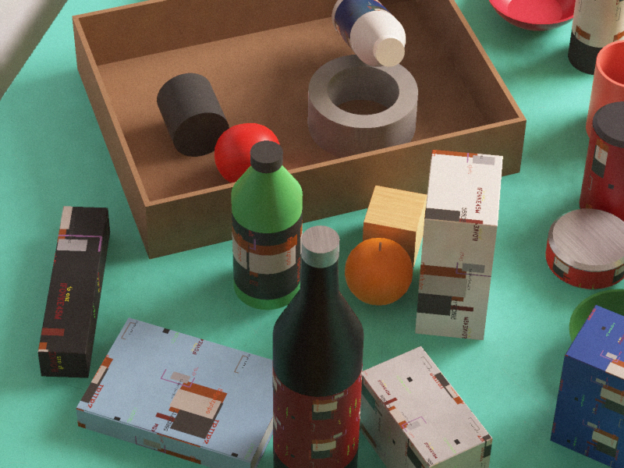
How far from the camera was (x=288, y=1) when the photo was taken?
2100 millimetres

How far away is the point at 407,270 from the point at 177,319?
0.227 m

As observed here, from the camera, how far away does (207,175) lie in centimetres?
195.9

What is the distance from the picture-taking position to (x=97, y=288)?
1.816 metres

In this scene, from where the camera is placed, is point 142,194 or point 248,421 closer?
point 248,421

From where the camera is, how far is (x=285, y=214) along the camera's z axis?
1748 millimetres

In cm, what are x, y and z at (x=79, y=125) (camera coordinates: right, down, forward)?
(-24.7, -11.6, 201.3)

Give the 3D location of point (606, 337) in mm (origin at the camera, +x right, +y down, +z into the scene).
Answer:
(258, 91, 1656)

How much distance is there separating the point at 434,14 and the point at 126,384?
0.615 metres

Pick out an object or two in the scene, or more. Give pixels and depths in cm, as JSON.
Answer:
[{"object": "book", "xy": [182, 397], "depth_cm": 172.7}]

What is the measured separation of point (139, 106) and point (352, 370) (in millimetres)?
570

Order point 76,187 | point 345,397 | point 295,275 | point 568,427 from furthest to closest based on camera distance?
point 76,187 > point 295,275 > point 568,427 > point 345,397

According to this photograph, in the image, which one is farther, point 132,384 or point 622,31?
point 622,31

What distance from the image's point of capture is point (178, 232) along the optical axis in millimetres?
1866

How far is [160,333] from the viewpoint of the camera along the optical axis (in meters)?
1.780

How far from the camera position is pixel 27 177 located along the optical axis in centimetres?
195.8

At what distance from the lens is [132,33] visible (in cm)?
205.8
